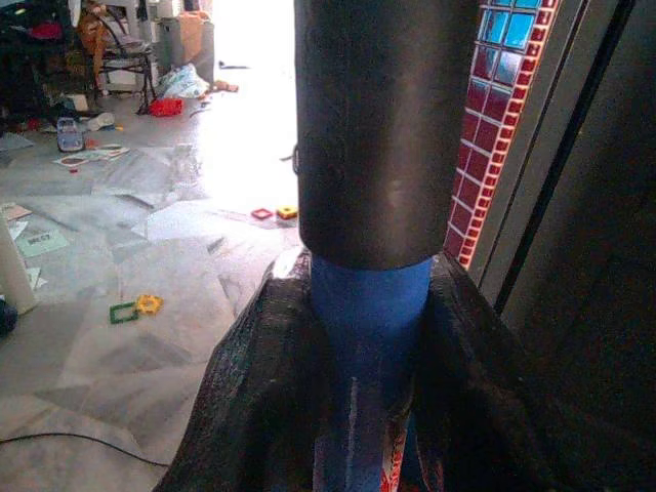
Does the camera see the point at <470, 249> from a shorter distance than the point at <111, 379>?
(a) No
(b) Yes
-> (b)
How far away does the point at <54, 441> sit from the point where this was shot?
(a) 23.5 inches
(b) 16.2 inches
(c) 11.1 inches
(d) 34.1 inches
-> (d)
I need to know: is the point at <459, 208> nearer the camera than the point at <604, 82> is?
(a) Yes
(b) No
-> (b)
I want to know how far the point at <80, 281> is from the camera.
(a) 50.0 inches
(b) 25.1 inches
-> (a)
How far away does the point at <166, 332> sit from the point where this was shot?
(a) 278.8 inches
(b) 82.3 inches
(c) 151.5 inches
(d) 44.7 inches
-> (d)
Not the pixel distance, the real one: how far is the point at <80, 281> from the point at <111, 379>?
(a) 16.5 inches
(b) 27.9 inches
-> (a)
